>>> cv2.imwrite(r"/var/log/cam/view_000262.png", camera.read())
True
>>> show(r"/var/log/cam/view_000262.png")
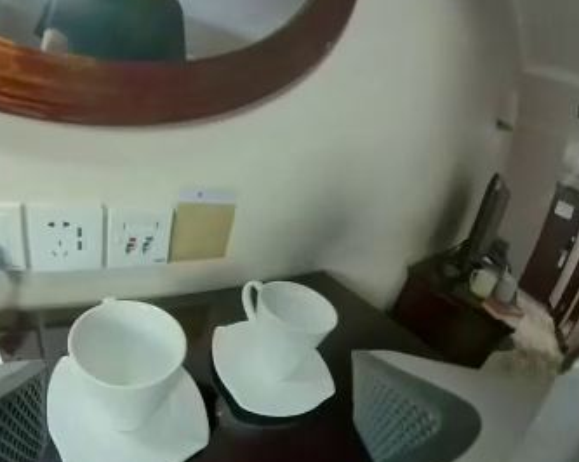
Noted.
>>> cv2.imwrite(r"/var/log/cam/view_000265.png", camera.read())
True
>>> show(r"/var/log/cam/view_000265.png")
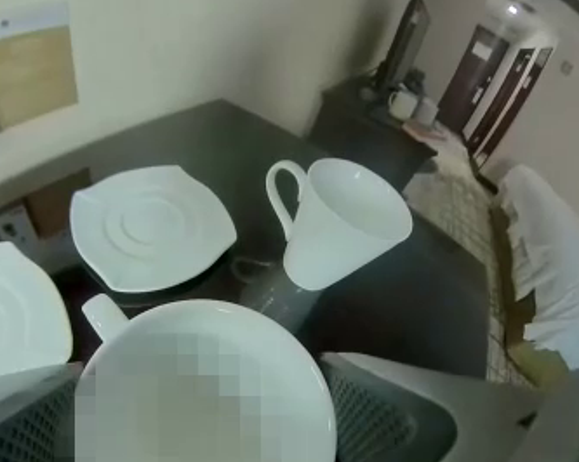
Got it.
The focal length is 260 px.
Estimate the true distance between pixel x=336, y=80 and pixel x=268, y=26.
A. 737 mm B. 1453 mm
A
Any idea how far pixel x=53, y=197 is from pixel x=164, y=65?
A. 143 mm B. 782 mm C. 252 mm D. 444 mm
C
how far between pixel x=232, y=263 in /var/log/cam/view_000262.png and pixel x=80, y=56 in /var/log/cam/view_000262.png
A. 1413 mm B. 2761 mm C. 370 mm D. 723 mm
C
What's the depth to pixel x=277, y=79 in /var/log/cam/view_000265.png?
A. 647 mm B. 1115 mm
A
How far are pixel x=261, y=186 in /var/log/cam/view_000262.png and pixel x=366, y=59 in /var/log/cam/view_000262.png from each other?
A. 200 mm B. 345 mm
B
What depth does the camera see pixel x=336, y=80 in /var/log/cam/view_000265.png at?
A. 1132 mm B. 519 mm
A
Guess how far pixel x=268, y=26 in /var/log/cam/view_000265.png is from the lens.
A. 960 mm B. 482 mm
B
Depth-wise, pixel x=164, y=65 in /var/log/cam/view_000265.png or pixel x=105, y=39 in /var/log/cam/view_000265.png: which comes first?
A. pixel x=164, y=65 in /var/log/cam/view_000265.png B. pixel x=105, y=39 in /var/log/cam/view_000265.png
B
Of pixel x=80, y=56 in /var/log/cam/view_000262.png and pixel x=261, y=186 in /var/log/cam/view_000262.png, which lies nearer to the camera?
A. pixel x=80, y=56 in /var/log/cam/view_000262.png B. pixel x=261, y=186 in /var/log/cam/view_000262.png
A
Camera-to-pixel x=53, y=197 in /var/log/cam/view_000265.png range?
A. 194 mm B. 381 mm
A
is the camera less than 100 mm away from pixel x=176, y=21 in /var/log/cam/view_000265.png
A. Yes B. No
B
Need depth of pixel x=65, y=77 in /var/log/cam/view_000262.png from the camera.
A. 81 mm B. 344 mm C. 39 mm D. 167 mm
D
